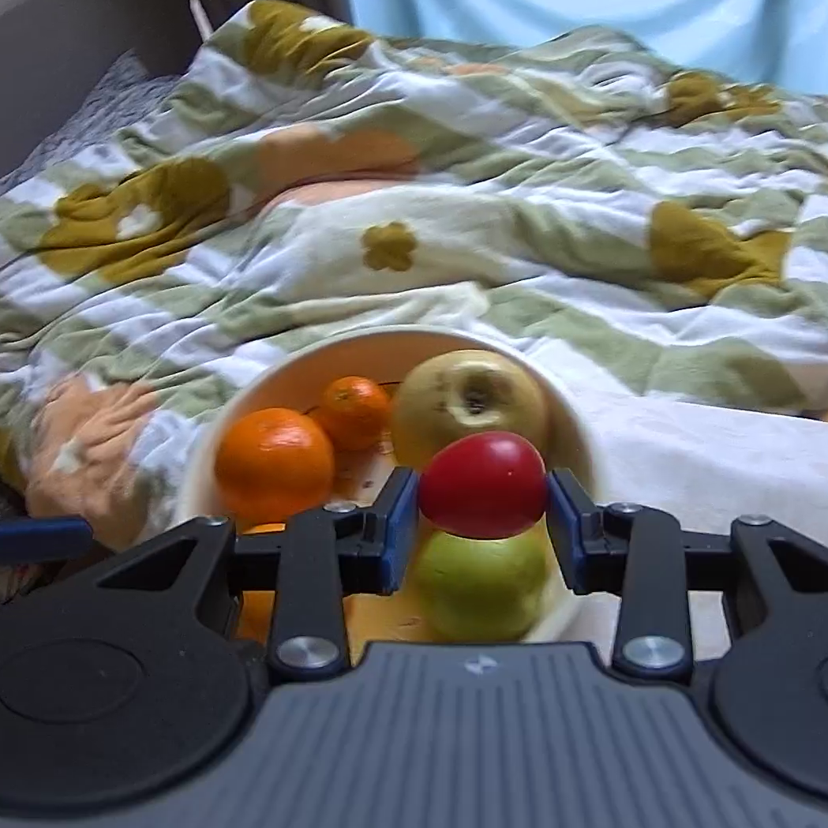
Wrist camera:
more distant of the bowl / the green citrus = The bowl
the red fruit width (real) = 0.03 metres
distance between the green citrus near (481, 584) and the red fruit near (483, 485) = 0.09 metres
